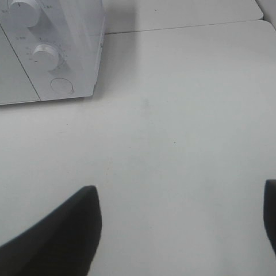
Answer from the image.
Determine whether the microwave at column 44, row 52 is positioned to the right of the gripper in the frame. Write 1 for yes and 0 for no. 0
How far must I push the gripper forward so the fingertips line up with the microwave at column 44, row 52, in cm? 34.0 cm from the fingertips.
